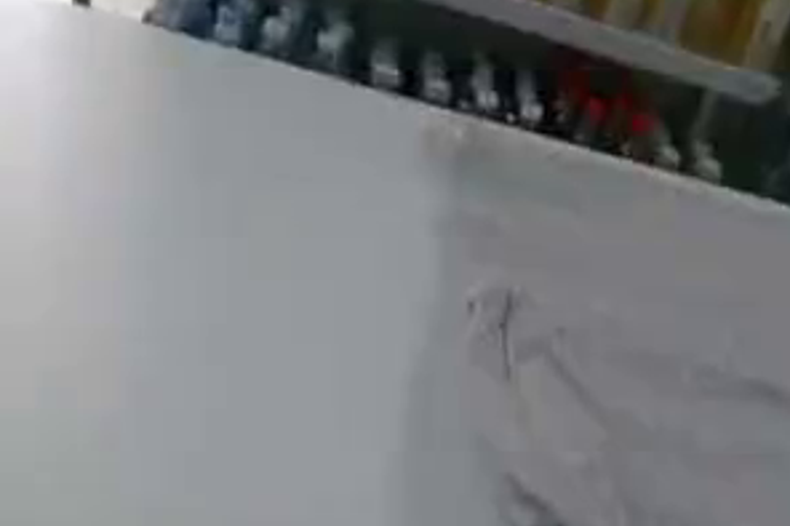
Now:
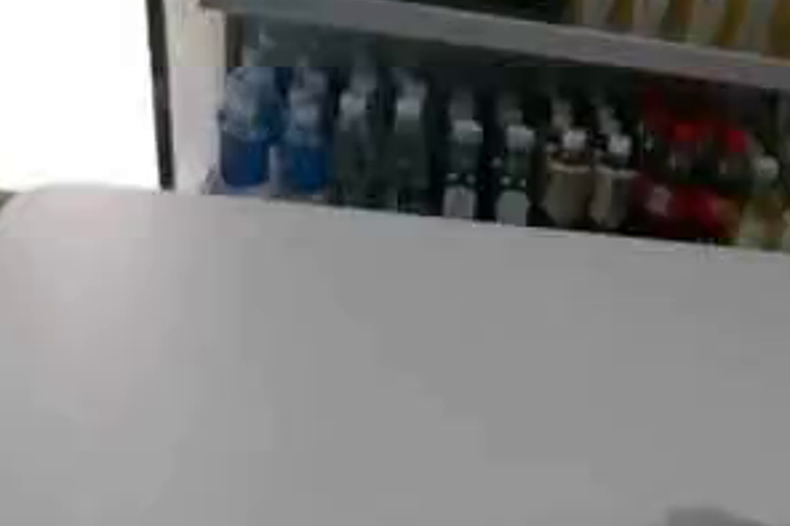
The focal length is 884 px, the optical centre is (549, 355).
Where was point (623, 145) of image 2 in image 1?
[534, 112]
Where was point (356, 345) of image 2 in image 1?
[135, 116]
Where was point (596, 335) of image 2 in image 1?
[369, 156]
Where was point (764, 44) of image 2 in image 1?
[676, 36]
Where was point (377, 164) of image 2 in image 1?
hidden
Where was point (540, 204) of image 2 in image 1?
hidden
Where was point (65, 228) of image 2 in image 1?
out of view
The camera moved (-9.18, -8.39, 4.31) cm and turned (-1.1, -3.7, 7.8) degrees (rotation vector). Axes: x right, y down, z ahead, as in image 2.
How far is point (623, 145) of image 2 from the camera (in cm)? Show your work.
In image 1: (534, 112)
Lens distortion: small
Corrected for the turn = (534, 112) rotated by (1.1, 3.7, -7.8) degrees = (557, 94)
Parallax in x = 557 − 623 = -66 px
Pixels from centre = 557 − 549 = 8 px
Depth = (focal length × move right − pixels from centre × move ahead) ÷ parallax = (884 × (-9.18) − 8 × 4.31) ÷ (-66) = (-8115.12 − 34.48) ÷ (-66) = -8149.6 ÷ (-66) = 123.5 cm
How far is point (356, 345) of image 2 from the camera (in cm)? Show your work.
In image 1: (135, 116)
Lens distortion: small
Corrected for the turn = (135, 116) rotated by (1.1, 3.7, -7.8) degrees = (172, 158)
Parallax in y = 158 − 345 = -187 px
Pixels from centre = 158 − 355 = -197 px
Depth = (focal length × move down − pixels from centre × move ahead) ÷ parallax = (884 × (-8.39) − (-197) × 4.31) ÷ (-187) = (-7416.76 − (-849.07)) ÷ (-187) = -6567.69 ÷ (-187) = 35.1 cm
